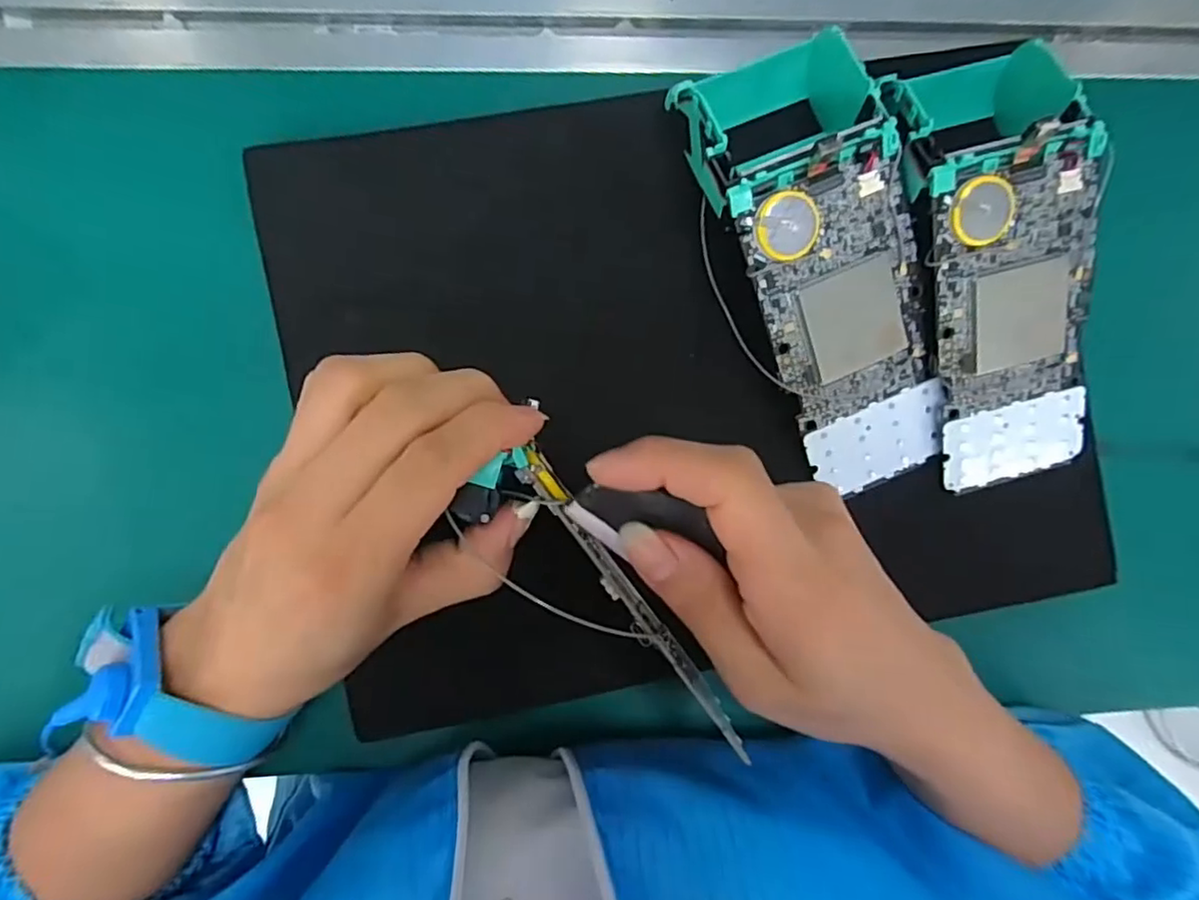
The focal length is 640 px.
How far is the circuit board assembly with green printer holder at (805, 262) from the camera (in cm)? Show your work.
Opposite edges: (755, 61), (920, 465)
Physical size ≈ 17.5 cm
Apparent size = √((920 − 755)² + (465 − 61)²) = 436 px
Distance from the camera = focal length × physical size / apparent size = 640 × 17.5 / 436 = 25.7 cm
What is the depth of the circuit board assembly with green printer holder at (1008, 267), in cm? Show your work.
Opposite edges: (985, 59), (1051, 469)
Physical size ≈ 17.2 cm
Apparent size = √((1051 − 985)² + (469 − 59)²) = 415 px
Distance from the camera = focal length × physical size / apparent size = 640 × 17.2 / 415 = 26.5 cm
